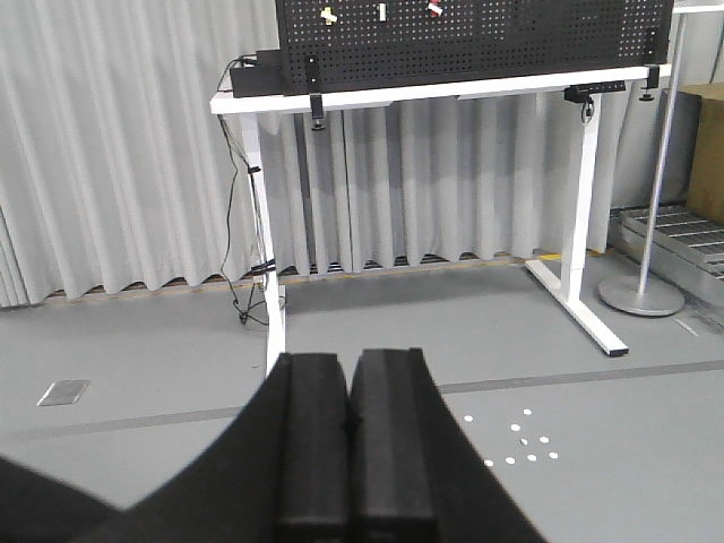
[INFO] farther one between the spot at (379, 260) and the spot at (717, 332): the spot at (379, 260)
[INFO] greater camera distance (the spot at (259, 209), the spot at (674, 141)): the spot at (674, 141)
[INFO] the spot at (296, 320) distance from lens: 2.02m
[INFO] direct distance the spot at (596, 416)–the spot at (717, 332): 0.64m
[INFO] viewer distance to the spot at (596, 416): 1.45m
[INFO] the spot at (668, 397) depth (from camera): 1.50m
